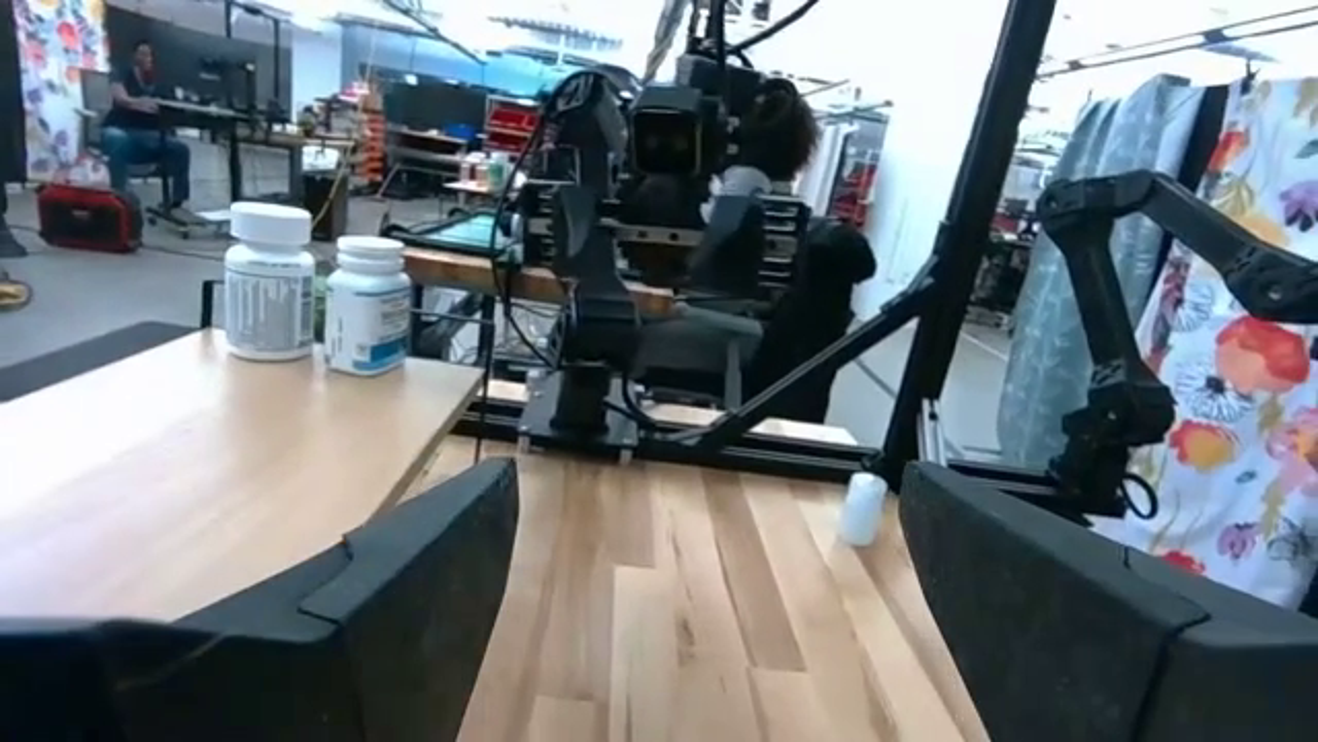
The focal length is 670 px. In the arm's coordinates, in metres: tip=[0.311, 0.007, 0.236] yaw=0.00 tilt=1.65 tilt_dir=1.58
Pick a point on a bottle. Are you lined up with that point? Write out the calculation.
Bottle: at (268, 260)
Where the gripper would land, going straight down: below the picture
Gap right in the picture ≈ -0.234 m
Gap up in the picture ≈ 0.277 m
Picture right, in the arm's axes = (cos(yaw), sin(yaw)) = (cos(0.00), sin(0.00)) = (1.000, 0.000)
Picture up, in the arm's axes = (-sin(yaw), cos(yaw)) = (0.000, 1.000)
Move = gap right × picture right + gap up × picture up = -0.234 × (1.000, 0.000) + 0.277 × (0.000, 1.000) = (-0.234, 0.277) m
Goal = tip + move = (0.311, 0.007) + (-0.234, 0.277) = (0.077, 0.284) m
Distance to move = √((-0.234)² + 0.277²) = 0.363 m
Lined up (within 0.02 m)? 0.363 ≥ 0.02, so no
